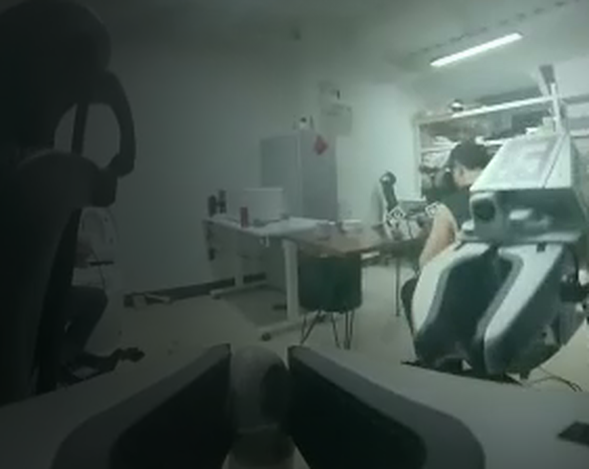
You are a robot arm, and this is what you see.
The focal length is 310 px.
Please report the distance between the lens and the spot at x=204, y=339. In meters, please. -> ~2.13 m
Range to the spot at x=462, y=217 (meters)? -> ~1.25 m
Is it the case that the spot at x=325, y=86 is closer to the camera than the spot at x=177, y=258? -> no
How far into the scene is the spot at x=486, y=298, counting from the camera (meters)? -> ~0.23 m
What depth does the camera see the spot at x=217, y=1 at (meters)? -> ~2.51 m
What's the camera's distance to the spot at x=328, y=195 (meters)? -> ~2.94 m
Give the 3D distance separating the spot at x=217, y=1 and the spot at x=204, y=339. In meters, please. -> ~3.05 m
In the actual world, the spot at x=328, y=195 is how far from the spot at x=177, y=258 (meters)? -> ~1.51 m
